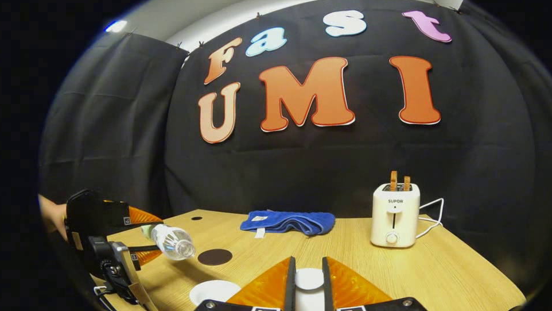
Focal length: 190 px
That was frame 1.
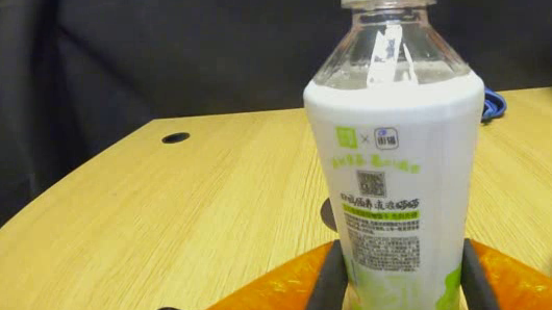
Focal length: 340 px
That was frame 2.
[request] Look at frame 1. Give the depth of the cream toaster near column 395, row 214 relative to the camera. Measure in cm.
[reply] About 30.7cm.
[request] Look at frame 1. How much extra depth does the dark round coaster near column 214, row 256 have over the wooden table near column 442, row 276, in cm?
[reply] About 25.0cm.
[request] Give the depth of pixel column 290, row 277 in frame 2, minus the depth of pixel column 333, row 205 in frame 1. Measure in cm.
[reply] -47.6cm.
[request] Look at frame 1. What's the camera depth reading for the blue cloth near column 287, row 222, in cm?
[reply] About 55.4cm.
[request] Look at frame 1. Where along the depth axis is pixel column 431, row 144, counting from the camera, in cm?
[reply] About 39.6cm.
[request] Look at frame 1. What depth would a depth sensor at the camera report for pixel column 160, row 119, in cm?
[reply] About 100.1cm.
